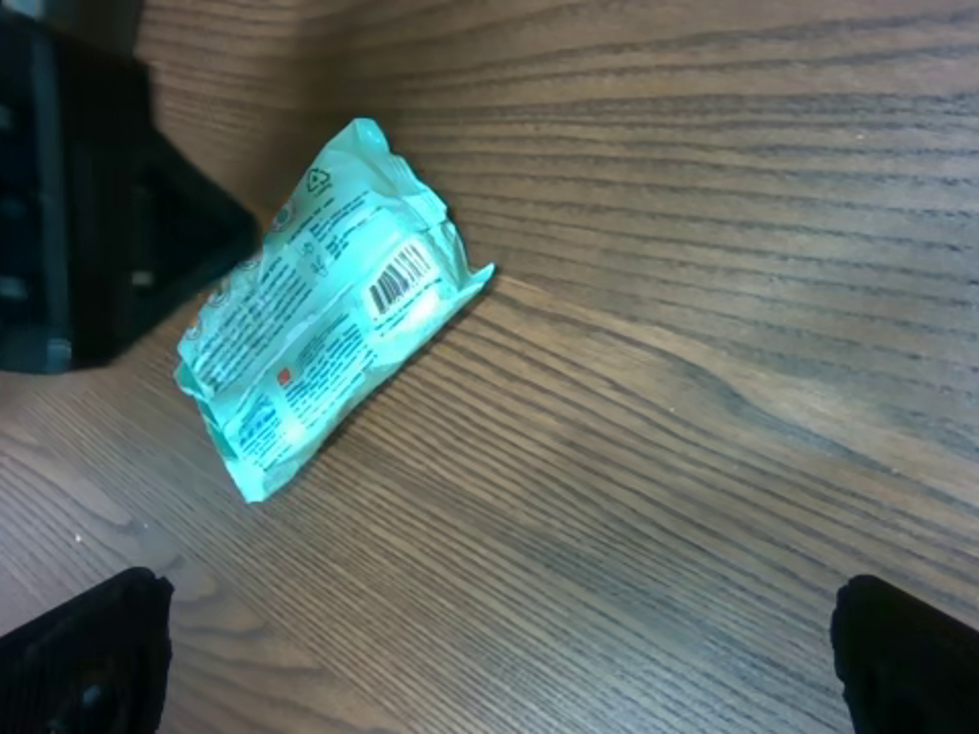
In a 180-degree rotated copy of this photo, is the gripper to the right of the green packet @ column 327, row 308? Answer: No.
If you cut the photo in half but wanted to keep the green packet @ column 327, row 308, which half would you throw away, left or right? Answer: Right.
